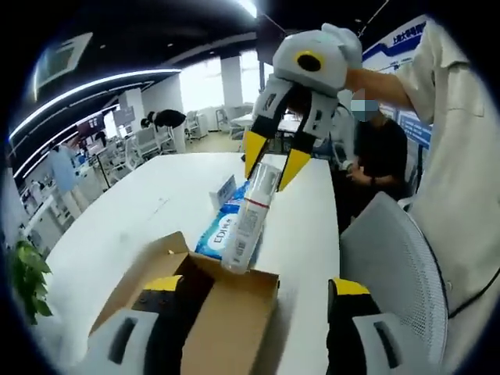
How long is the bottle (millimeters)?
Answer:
118mm
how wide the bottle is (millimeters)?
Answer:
27mm
